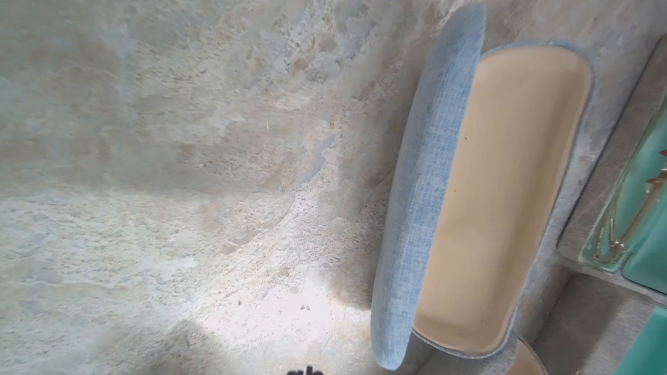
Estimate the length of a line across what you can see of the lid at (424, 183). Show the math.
Real size ≈ 2.2 cm
Endpoints: (394, 176), (445, 189)
Size in pixels = √((445 − 394)² + (189 − 176)²) = 53 px
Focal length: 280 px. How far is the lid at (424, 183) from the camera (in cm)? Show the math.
Depth = focal length × real size ÷ size in pixels = 280 × 2.2 ÷ 53 = 11.6 cm
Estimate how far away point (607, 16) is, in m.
0.17
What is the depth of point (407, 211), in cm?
12.2
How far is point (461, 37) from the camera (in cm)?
10.8
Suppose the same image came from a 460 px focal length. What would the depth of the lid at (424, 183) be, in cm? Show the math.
Depth = focal length × real size ÷ size in pixels = 460 × 2.2 ÷ 53 = 19.1 cm
